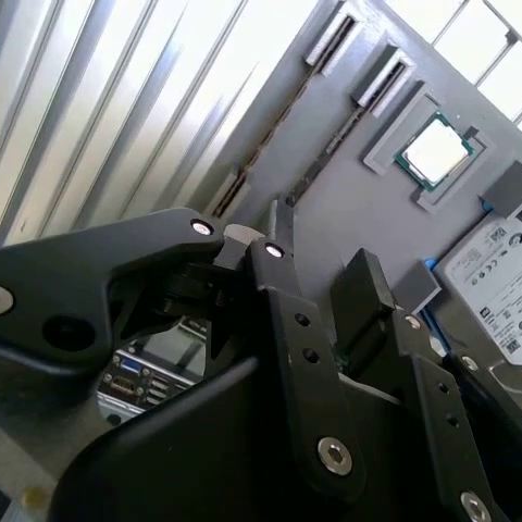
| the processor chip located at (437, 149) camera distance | 26.5 centimetres |
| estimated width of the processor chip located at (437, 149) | 3.6 centimetres |
